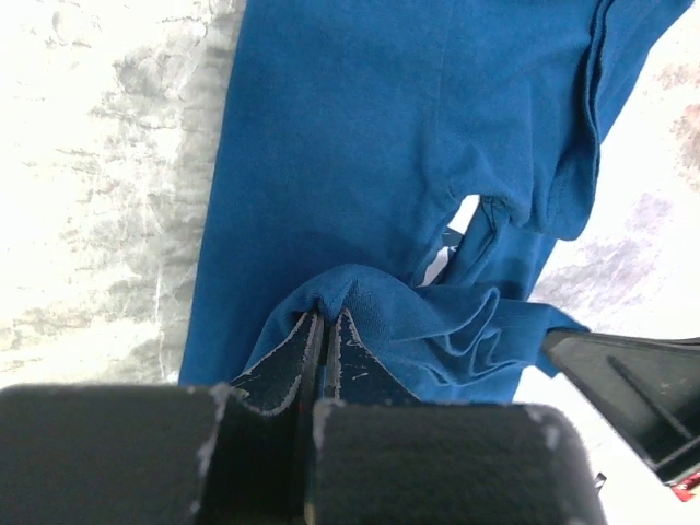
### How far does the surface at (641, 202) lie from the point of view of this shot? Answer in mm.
About 334 millimeters.

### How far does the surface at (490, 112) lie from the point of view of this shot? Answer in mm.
About 193 millimeters.

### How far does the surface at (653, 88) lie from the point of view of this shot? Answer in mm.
About 274 millimeters.

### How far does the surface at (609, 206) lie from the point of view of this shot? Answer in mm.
About 310 millimeters.

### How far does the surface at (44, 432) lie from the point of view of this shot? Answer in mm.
About 32 millimeters.

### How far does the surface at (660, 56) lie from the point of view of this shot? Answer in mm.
About 263 millimeters.

